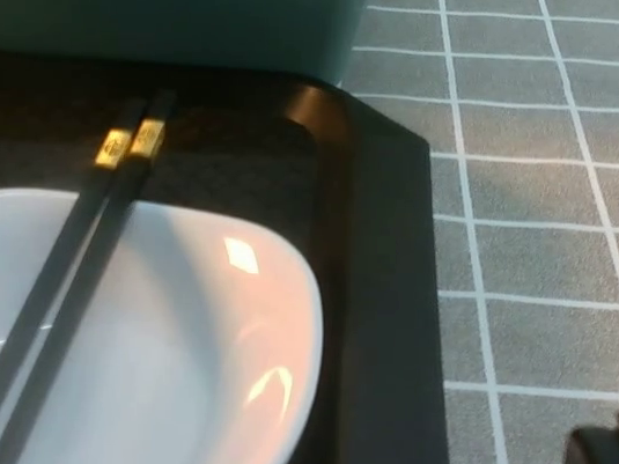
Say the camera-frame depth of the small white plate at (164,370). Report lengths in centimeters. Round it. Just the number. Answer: 29
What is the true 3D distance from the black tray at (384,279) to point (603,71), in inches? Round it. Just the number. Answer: 8
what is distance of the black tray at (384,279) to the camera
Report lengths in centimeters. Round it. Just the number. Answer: 29
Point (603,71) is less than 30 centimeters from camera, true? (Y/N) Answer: N
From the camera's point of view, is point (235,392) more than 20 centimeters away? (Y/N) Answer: Y
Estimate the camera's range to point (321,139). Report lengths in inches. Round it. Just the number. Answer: 15
